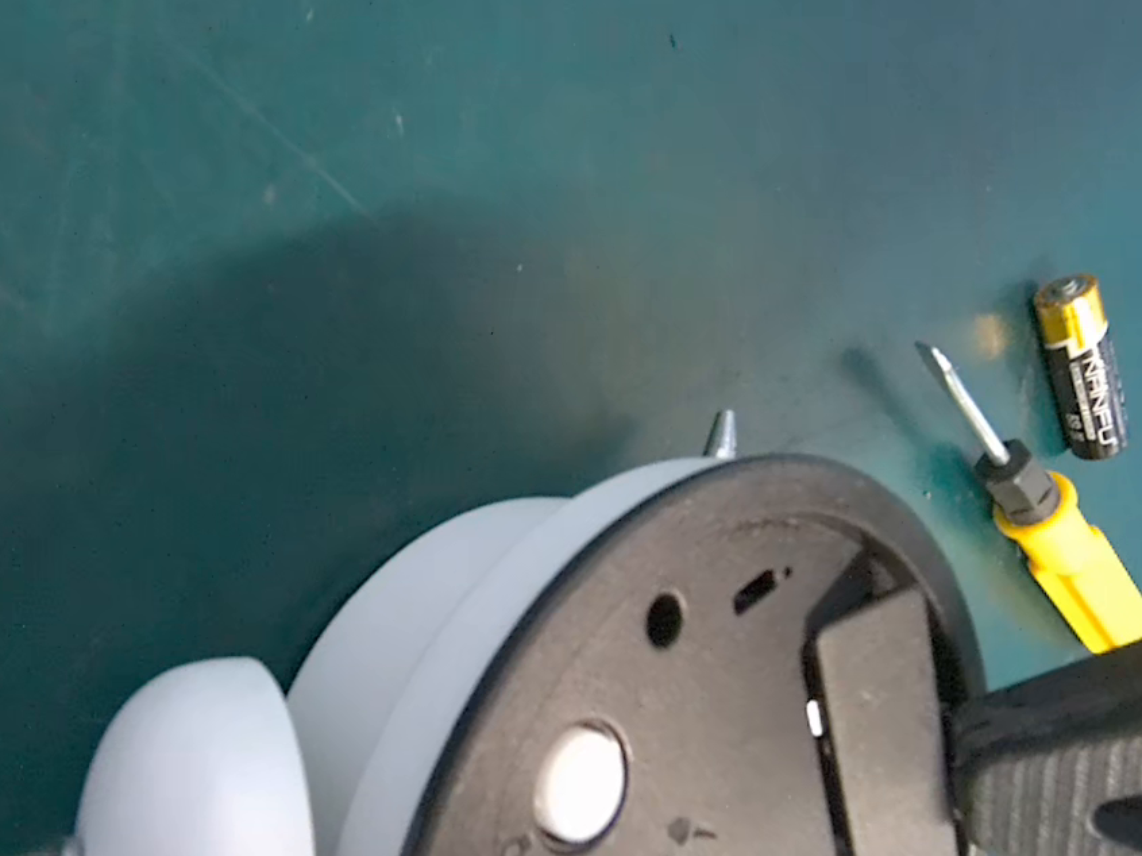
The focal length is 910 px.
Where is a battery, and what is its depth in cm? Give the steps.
Location: (1081, 367)
Edges: (1059, 278), (1106, 458)
Size in pixels = √((1106 − 1059)² + (458 − 278)²) = 186 px
Physical size ≈ 5.1 cm
Depth = focal length × physical size / size in pixels = 910 × 5.1 / 186 = 25.0 cm
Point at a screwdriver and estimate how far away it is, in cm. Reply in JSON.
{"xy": [1072, 559], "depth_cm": 23.8}
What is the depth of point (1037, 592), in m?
0.257
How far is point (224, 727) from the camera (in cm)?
9.4
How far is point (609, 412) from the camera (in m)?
0.162
